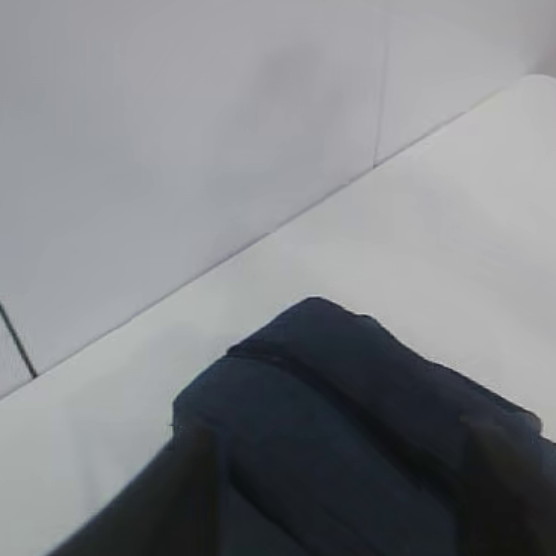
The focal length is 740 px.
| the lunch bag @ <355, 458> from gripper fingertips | 25.3 centimeters |
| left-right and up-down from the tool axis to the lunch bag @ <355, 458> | 1.1 centimeters to the right and 13.8 centimeters down |
